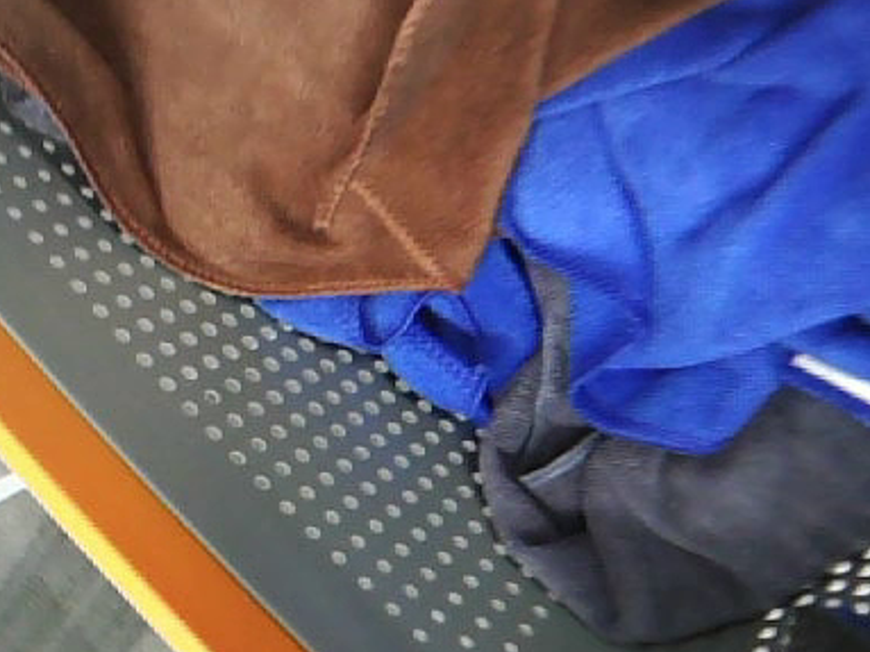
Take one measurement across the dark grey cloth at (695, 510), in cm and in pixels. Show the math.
Physical size: about 10.5 cm
Endpoints: (493, 418), (824, 570)
Apparent size = sqrt((824 - 493)^2 + (570 - 418)^2) = 364 px
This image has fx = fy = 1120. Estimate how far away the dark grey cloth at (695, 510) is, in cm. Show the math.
Depth = focal length * physical size / apparent size = 1120 * 10.5 / 364 = 32.3 cm
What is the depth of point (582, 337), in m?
0.33
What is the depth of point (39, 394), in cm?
30.2
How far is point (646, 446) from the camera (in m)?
0.33
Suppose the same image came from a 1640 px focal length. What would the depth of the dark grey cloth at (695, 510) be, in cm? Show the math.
Depth = focal length * physical size / apparent size = 1640 * 10.5 / 364 = 47.3 cm
